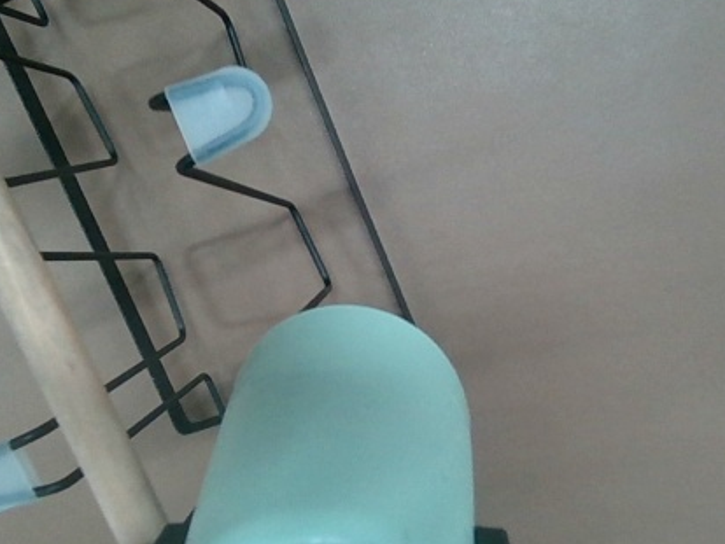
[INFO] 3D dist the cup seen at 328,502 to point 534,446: 24cm
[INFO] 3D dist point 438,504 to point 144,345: 25cm
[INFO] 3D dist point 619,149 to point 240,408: 22cm
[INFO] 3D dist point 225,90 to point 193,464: 24cm
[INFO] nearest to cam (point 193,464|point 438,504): point 438,504
